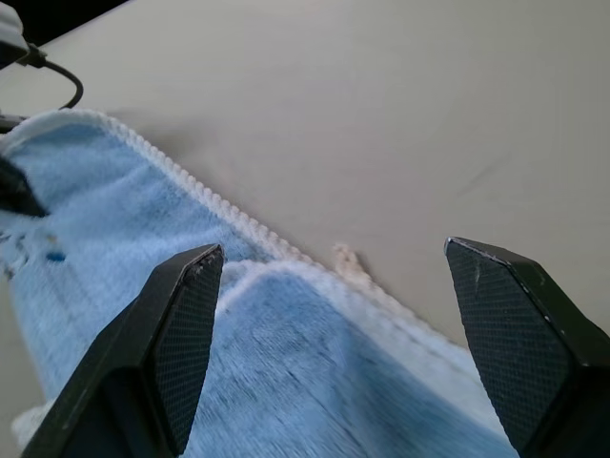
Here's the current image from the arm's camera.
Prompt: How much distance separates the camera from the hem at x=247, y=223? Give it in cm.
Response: 18.1 centimeters

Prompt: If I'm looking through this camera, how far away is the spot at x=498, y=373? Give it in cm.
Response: 7.7 centimeters

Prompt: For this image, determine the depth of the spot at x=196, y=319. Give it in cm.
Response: 7.8 centimeters

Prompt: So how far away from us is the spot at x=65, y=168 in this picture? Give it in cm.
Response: 25.4 centimeters

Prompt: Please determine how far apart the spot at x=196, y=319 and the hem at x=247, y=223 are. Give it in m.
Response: 0.105 meters

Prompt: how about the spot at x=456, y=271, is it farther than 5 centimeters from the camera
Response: yes

